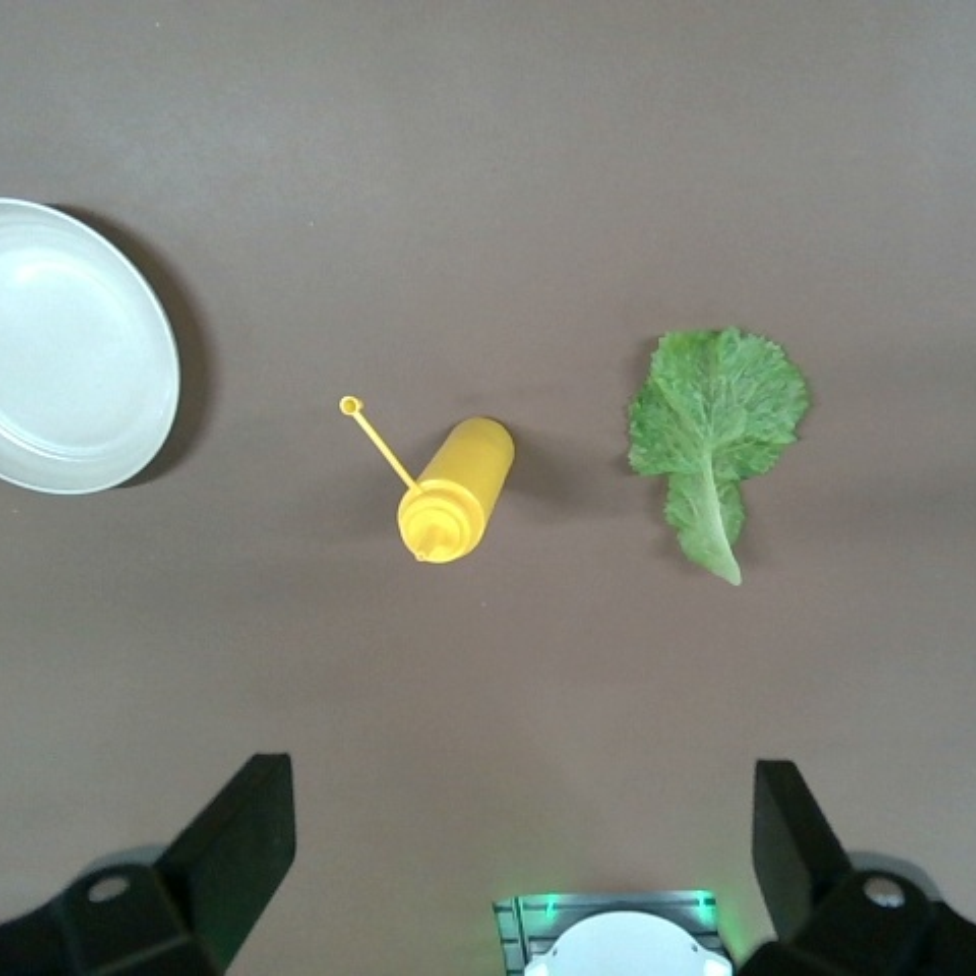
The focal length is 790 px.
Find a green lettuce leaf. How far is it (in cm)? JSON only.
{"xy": [720, 405], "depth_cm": 51.9}
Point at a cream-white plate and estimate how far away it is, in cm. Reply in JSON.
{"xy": [51, 344], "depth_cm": 54.1}
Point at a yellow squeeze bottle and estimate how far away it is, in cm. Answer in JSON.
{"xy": [444, 513], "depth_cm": 41.1}
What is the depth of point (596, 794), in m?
0.654
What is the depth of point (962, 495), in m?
0.552
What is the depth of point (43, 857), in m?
0.706
